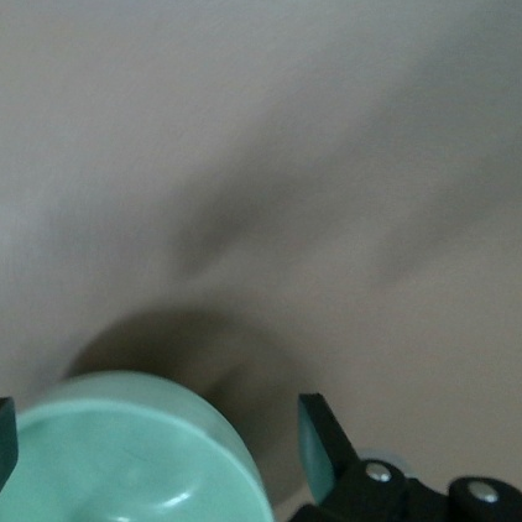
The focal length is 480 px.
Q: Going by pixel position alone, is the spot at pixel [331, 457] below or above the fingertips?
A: below
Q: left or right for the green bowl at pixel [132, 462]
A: left
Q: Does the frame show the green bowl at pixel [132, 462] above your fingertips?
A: no
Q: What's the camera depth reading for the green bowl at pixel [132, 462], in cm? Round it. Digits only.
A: 23
